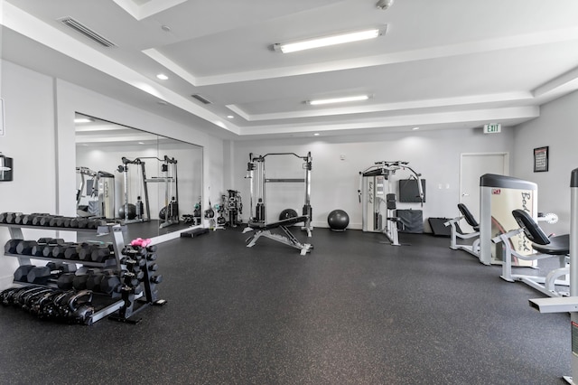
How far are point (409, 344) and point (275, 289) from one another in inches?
53.2

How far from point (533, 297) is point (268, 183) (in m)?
5.55

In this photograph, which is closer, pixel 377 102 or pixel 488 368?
pixel 488 368

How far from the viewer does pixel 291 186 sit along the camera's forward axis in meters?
6.79

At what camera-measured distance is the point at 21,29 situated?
6.83 ft

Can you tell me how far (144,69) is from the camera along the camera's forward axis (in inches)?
124

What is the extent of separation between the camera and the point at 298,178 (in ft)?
22.0

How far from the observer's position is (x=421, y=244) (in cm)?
481

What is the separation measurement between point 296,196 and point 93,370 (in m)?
5.54

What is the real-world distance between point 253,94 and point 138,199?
3174mm

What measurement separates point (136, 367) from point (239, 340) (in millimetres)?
643

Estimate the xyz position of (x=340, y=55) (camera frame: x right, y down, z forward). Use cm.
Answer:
(63, -167, 301)

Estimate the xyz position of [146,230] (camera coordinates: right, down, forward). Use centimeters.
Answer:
(-284, 77, 493)

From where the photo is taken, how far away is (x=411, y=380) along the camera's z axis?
4.70 feet

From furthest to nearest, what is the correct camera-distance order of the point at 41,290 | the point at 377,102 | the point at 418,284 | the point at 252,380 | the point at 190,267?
1. the point at 377,102
2. the point at 190,267
3. the point at 418,284
4. the point at 41,290
5. the point at 252,380

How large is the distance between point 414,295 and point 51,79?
478 centimetres

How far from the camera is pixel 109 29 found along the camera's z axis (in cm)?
228

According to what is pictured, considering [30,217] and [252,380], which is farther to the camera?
[30,217]

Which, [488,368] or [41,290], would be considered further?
[41,290]

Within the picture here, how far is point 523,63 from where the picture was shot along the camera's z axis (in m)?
3.12

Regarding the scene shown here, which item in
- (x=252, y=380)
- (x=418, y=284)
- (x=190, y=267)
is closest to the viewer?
(x=252, y=380)

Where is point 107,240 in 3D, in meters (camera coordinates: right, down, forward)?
(-2.84, 0.75, 3.85)

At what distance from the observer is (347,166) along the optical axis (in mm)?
6441
